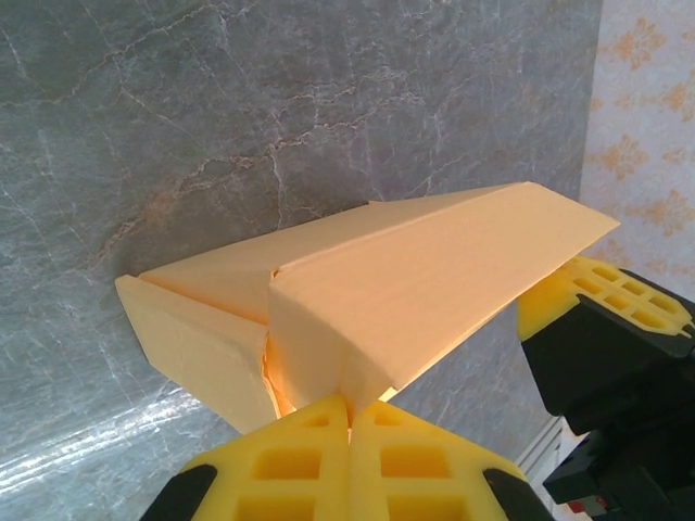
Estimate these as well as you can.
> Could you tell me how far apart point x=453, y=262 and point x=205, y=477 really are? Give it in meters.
roughly 0.087 m
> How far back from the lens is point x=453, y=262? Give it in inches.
Its depth is about 4.9 in.
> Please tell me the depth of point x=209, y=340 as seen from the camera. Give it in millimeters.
Close to 124 mm.
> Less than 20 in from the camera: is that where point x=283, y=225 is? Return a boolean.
True
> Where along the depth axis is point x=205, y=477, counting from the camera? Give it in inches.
Approximately 2.4 in.
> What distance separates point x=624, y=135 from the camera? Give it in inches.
I'd estimate 21.9 in.
